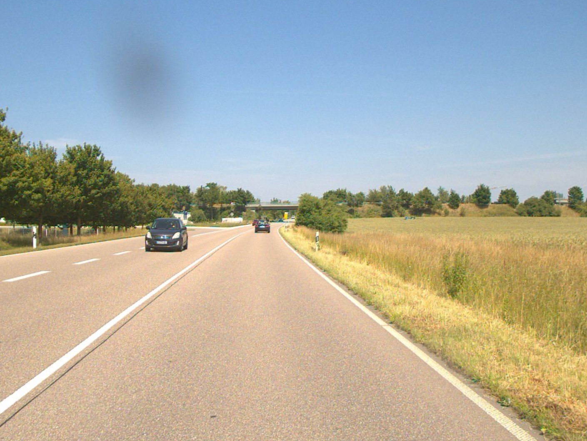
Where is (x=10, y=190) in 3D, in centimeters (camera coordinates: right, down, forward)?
(-1565, -155, 3654)

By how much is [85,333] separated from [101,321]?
971mm

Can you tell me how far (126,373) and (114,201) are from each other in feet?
176

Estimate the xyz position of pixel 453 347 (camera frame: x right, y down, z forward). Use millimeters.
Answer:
(1844, 1392, 7847)

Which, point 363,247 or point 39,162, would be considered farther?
point 39,162

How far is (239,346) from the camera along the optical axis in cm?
810

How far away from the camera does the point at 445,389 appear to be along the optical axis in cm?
617

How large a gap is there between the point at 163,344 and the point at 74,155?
166 feet

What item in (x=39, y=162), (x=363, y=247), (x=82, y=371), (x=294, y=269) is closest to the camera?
(x=82, y=371)

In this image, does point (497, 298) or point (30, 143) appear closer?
point (497, 298)

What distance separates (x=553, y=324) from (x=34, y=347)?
7.33m

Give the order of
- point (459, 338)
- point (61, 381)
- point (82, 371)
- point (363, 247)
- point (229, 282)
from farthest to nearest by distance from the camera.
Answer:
point (363, 247)
point (229, 282)
point (459, 338)
point (82, 371)
point (61, 381)

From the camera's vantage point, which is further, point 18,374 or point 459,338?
point 459,338

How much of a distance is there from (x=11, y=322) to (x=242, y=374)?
183 inches

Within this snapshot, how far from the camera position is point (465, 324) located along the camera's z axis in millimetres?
9371

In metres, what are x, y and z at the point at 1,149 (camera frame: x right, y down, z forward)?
(-15.94, -3.66, 36.13)

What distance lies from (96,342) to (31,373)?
1.65 m

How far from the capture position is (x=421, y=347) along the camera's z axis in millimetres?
8215

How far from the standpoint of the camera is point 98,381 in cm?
625

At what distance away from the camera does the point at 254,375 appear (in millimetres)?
6591

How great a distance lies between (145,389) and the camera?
6075 millimetres

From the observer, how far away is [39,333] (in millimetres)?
8796

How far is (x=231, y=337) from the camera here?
8694 millimetres
